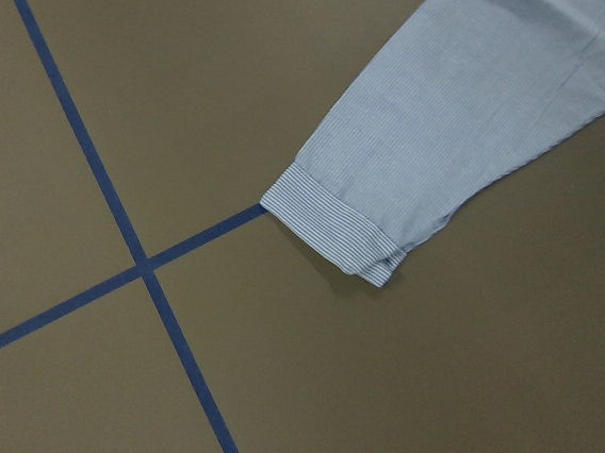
Compute the depth of the cuff @ (343, 235) in camera coordinates. A rough figure will do. Reply in plain English.
It's roughly 38 centimeters from the lens.
Hey, how wide's the cuff @ (343, 235)? A rough figure will do. Reply in plain English.
Something like 4 centimeters.
Please estimate the real-world length of the cuff @ (343, 235), taking its longest visible dimension. A rough figure will do. Reply in plain English.
Probably 11 centimeters.
